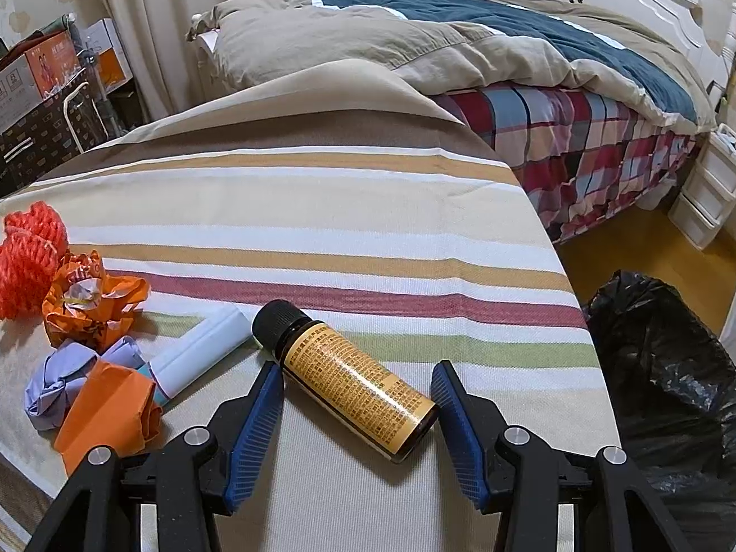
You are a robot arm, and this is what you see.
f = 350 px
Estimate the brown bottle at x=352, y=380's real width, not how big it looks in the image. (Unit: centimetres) 2.2 centimetres.
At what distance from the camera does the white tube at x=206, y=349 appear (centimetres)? 12.2 centimetres.
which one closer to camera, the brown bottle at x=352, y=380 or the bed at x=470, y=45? The brown bottle.
